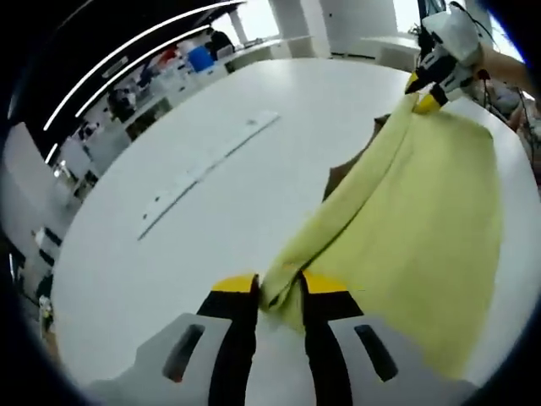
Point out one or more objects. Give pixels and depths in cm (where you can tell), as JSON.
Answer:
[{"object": "yellow garment", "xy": [423, 221], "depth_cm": 11.7}, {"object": "template", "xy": [342, 173]}, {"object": "white table", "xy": [202, 221], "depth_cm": 18.5}]

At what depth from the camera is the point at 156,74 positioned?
138.23 inches

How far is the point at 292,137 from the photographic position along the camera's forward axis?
0.234 meters

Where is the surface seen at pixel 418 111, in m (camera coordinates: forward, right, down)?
(0.197, 0.228, -0.142)

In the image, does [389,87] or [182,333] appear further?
[389,87]

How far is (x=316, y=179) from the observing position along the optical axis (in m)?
0.179

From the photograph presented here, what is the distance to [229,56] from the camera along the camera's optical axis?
2.249 m

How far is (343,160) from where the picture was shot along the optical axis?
186mm

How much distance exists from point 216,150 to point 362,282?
26.1 centimetres

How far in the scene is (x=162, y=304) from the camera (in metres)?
0.133

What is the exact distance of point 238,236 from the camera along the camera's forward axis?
6.40 inches

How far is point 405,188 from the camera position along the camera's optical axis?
0.140 meters

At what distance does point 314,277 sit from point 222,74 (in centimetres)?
236.1

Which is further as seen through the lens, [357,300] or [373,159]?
[373,159]

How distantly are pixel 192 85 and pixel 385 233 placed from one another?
2222 millimetres

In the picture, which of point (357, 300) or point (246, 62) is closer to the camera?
point (357, 300)

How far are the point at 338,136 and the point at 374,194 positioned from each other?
100 mm

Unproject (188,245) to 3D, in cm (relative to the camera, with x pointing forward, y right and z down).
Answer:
(17.0, -9.6, 5.0)
